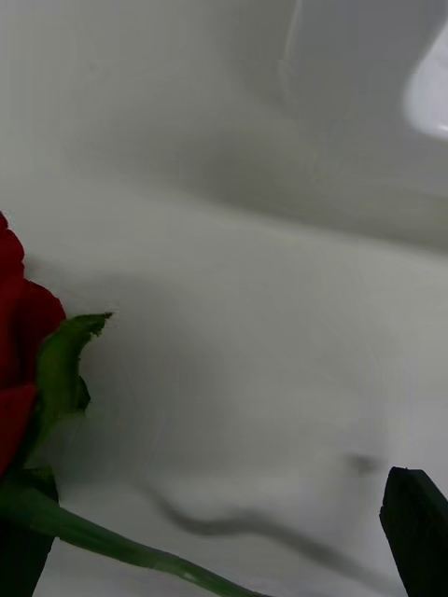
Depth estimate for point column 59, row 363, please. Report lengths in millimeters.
101 mm.
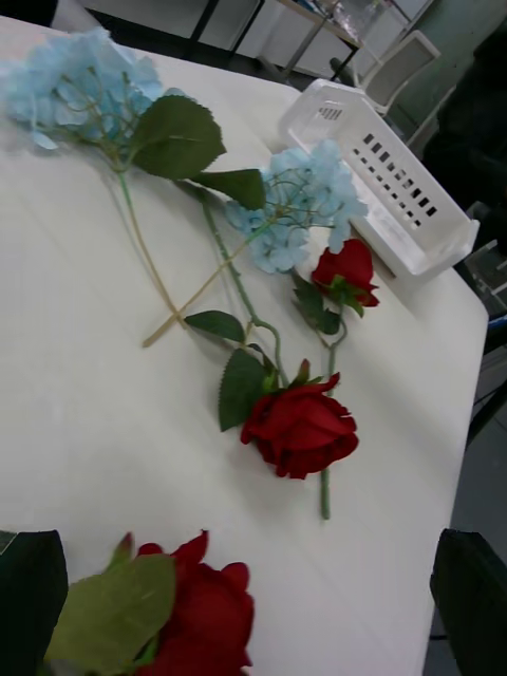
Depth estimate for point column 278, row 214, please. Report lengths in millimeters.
462 mm.
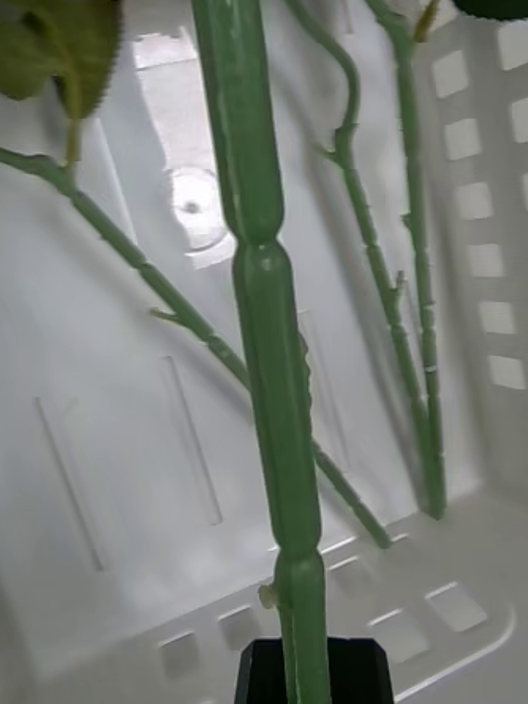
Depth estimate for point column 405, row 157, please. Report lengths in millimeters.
257 mm.
